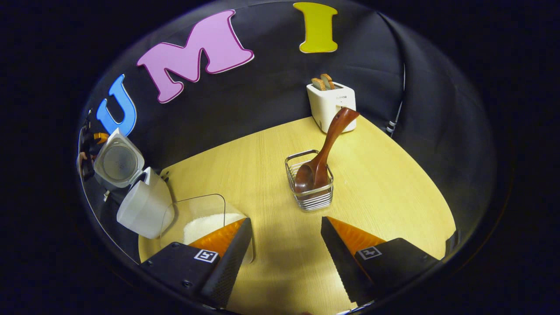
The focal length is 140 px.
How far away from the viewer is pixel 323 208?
279 millimetres

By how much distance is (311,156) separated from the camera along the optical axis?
1.339 feet

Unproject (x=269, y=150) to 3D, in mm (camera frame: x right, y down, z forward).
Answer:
(-41, -43, 487)

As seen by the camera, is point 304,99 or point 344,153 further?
point 304,99

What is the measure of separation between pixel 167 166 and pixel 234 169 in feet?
1.667

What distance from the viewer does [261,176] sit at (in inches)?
15.99

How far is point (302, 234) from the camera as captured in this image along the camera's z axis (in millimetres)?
249

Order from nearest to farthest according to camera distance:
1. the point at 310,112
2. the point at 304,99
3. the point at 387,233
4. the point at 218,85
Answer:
the point at 387,233
the point at 218,85
the point at 304,99
the point at 310,112

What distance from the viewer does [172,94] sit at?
1.015 feet

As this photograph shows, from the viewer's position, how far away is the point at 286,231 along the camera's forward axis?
0.867ft

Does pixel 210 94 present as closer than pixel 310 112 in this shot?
Yes

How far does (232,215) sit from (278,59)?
0.532 metres

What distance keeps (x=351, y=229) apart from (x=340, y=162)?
0.919 ft

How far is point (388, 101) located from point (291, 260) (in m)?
0.759

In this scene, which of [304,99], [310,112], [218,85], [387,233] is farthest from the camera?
[310,112]

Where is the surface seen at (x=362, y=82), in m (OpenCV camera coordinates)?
(0.342, -0.372, 0.429)

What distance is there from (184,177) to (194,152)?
0.151m

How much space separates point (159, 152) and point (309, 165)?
70.4 cm

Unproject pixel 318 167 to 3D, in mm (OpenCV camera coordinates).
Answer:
(62, 12, 231)

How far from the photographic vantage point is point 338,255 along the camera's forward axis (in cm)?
8.4

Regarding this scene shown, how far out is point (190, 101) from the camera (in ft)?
1.218

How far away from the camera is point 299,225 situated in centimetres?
26.7

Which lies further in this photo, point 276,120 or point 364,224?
point 276,120
